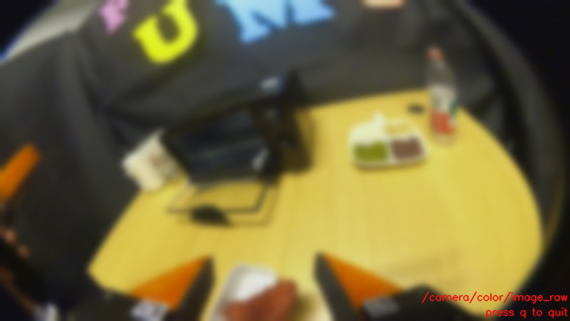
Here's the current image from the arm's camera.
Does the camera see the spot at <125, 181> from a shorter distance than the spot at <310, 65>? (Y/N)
N
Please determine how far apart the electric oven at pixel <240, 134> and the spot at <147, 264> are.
46.0cm
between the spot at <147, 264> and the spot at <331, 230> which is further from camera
The spot at <147, 264>
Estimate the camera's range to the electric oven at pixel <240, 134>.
56.1cm
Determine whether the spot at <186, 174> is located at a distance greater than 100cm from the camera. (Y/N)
N
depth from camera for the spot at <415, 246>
19.4cm
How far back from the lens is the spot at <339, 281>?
9.4cm
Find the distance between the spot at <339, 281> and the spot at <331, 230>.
18.2cm
